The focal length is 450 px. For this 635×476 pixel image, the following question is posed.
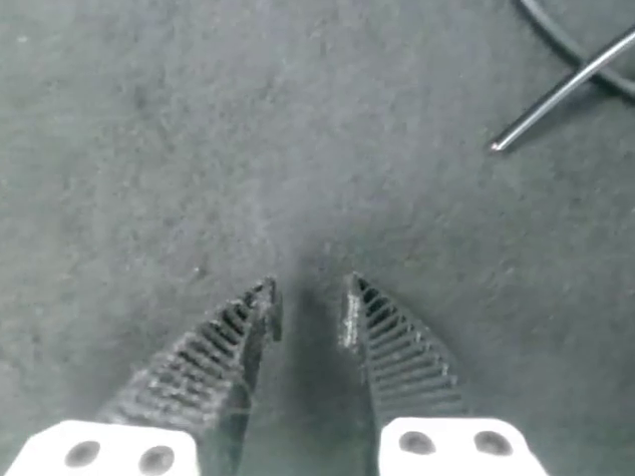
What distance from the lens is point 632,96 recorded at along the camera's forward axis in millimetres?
121

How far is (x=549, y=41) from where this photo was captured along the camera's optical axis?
4.74 inches

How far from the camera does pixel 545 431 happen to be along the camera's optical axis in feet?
0.44

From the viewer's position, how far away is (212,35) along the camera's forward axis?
123mm

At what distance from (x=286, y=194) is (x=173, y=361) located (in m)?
0.06

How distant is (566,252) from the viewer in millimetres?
127

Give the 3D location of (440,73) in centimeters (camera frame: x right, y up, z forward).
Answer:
(3.3, 4.4, 12.3)

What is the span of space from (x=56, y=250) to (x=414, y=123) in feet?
0.36

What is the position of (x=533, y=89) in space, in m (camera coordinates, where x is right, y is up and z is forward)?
(0.057, 0.040, 0.122)

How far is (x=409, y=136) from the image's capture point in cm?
12.5

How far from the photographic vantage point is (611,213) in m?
0.12

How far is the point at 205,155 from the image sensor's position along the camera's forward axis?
128 mm

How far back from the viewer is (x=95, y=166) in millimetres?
129

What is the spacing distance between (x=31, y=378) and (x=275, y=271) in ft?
0.27

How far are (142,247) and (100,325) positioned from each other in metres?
0.03

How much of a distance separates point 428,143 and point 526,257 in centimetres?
4.1

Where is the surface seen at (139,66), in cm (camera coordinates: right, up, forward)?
(-4.9, 4.7, 12.5)
